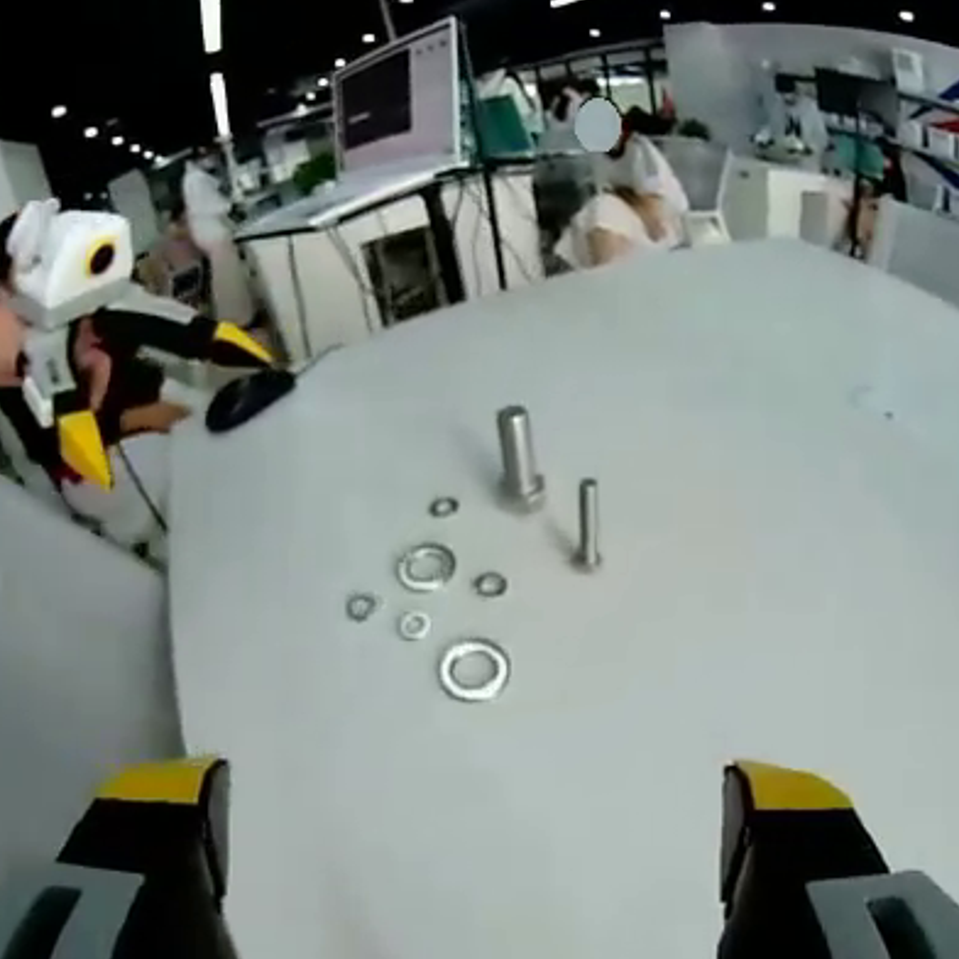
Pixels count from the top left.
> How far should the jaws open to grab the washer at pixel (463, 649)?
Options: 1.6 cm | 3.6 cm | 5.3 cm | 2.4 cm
3.6 cm
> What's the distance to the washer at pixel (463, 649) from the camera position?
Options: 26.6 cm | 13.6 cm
26.6 cm
